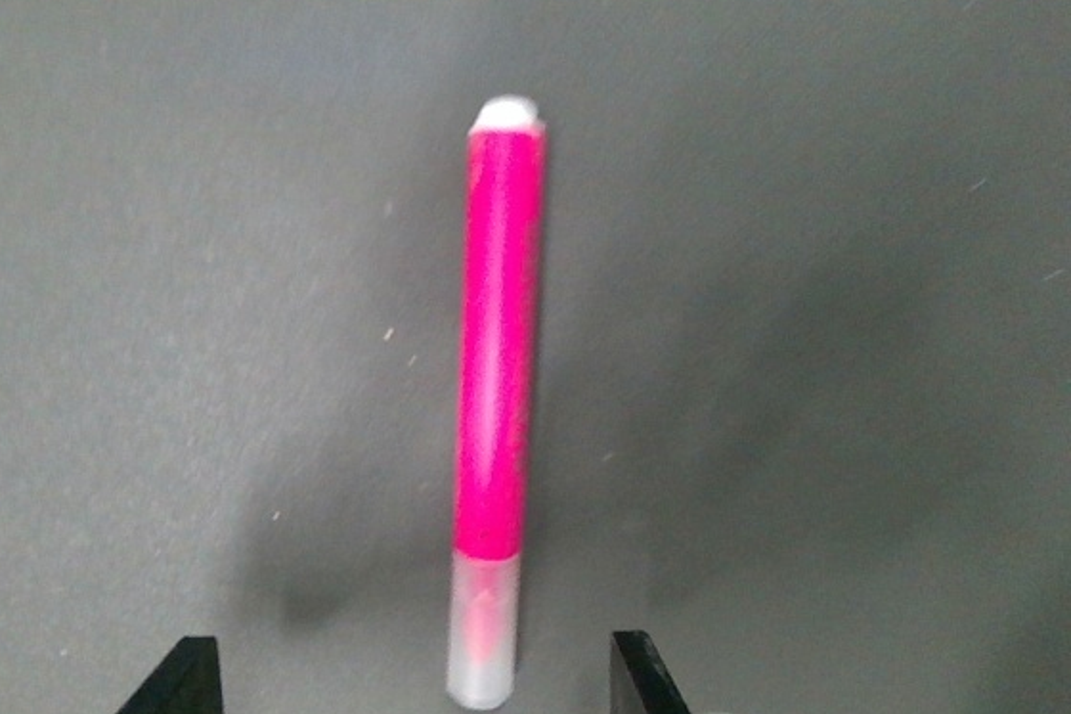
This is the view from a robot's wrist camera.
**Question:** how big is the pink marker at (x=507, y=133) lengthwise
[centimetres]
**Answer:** About 13.6 centimetres

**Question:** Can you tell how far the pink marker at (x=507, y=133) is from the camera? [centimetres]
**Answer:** About 14.8 centimetres

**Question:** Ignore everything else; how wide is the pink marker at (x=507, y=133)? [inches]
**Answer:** About 0.6 inches

